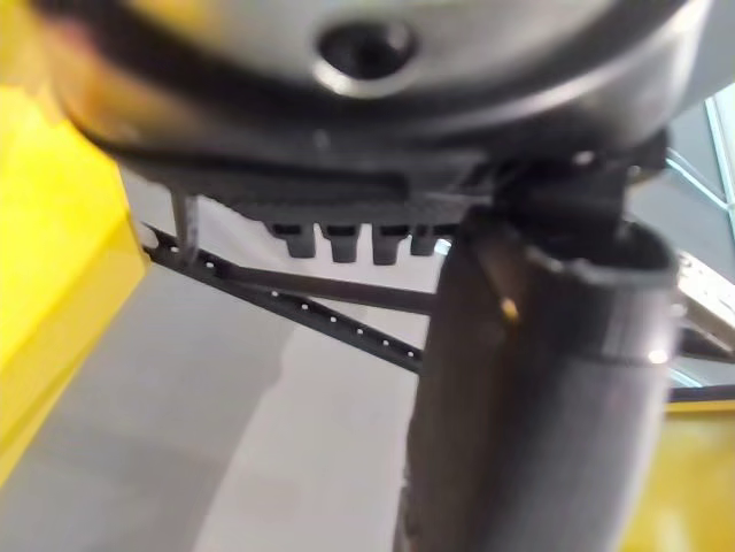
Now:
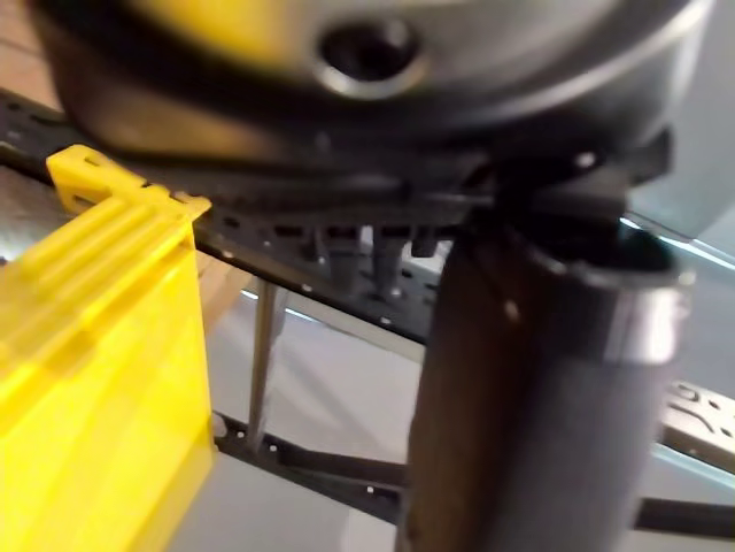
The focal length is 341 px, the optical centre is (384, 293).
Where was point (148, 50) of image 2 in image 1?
on the gripper
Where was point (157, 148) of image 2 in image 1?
on the gripper
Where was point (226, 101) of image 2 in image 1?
on the gripper
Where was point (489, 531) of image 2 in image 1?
on the gripper
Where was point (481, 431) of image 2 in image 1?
on the gripper
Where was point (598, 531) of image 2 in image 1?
on the gripper
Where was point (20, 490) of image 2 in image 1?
out of view
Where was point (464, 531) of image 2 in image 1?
on the gripper
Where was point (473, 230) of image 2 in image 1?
on the gripper
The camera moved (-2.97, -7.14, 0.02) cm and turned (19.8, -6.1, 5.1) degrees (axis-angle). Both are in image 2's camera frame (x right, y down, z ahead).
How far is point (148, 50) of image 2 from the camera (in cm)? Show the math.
In image 1: it moves with the camera, so can't triangulate
Depth by eye ≈ 4.2 cm
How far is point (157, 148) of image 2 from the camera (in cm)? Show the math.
In image 1: it moves with the camera, so can't triangulate
Depth by eye ≈ 5.0 cm
